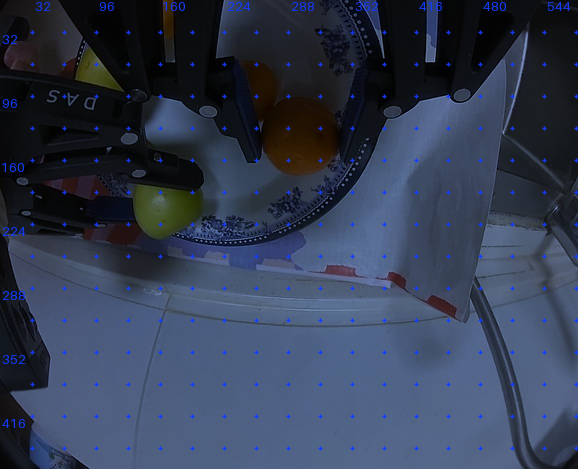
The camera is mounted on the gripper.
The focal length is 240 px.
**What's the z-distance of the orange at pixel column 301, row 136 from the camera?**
About 10.2 centimetres from the camera.

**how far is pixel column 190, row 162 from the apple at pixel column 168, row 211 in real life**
About 3.2 centimetres.

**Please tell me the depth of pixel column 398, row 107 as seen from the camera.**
Pixel column 398, row 107 sits about 6.7 centimetres away.

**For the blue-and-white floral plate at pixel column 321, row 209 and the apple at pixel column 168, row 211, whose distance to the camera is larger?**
It's the blue-and-white floral plate.

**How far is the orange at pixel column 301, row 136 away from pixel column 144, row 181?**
Somewhere around 8.0 centimetres.

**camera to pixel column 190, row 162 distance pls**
Close to 13.2 centimetres.

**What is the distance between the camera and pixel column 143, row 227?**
Pixel column 143, row 227 sits about 13.6 centimetres away.

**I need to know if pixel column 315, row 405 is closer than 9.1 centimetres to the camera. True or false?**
False.

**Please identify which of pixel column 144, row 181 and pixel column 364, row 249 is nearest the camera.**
Looks like pixel column 144, row 181.

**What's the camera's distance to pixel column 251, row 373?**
16.1 centimetres from the camera.

